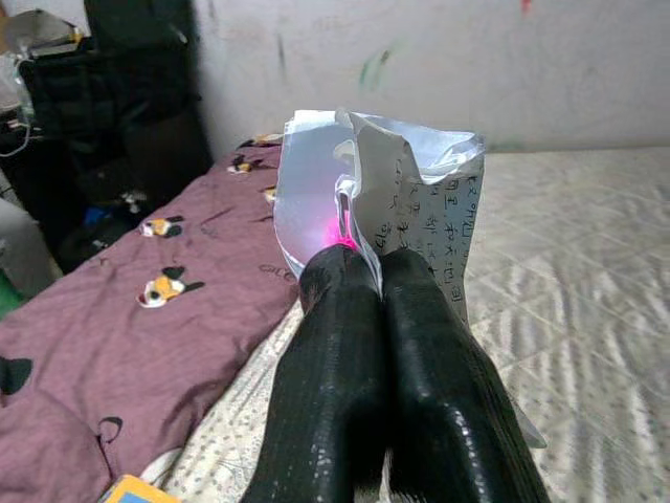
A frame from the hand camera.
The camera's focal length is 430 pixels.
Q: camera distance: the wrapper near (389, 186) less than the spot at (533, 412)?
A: yes
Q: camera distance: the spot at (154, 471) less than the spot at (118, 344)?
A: yes
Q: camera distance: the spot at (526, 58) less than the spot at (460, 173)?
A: no
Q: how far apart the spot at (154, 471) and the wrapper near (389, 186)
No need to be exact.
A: Roughly 53 cm.
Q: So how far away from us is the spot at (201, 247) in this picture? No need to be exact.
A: Its depth is about 97 cm.
